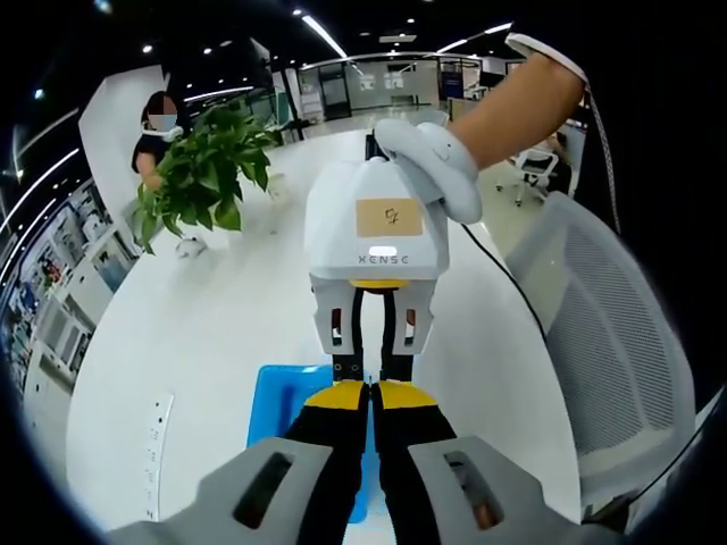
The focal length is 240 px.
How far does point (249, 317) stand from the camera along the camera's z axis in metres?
0.370

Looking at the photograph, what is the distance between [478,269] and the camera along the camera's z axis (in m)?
0.380

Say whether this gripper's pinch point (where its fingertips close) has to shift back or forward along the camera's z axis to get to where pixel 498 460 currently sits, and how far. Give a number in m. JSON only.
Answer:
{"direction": "back", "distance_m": 0.071}

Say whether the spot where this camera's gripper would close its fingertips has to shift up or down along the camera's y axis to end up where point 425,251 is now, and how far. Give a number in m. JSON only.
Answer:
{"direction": "up", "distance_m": 0.068}

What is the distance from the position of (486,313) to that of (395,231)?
28.6 centimetres

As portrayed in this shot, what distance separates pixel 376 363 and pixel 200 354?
29.9cm

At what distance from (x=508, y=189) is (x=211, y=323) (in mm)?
2567

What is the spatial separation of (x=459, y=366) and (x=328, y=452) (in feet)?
0.847

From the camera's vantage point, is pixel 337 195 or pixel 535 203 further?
pixel 535 203

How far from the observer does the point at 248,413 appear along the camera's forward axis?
249 millimetres

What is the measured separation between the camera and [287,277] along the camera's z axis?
43.0cm

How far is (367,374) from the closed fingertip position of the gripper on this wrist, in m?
0.178

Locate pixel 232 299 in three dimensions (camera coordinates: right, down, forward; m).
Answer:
(-0.262, 0.047, 0.407)

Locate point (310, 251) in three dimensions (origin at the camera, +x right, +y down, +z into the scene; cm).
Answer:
(-2.4, -1.0, 9.9)

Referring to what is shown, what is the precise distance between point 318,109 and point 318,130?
1055mm

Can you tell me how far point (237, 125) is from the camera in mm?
401

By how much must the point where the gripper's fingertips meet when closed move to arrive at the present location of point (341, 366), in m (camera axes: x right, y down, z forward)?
(-0.023, 0.008, 0.049)

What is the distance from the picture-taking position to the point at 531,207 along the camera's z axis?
176.6 cm

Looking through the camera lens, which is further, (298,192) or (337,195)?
(298,192)

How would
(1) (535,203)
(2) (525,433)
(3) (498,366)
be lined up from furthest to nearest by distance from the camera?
1. (1) (535,203)
2. (3) (498,366)
3. (2) (525,433)

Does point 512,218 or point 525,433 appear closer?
point 525,433

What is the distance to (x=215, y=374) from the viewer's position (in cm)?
29.3

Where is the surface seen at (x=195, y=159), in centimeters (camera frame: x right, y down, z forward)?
(-34.6, -23.1, 34.7)

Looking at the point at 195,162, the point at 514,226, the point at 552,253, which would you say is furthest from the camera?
the point at 514,226

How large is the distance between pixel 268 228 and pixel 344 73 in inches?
242.27

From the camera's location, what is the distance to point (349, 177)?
100mm

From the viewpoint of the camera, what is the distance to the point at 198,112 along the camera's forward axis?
11.704 feet
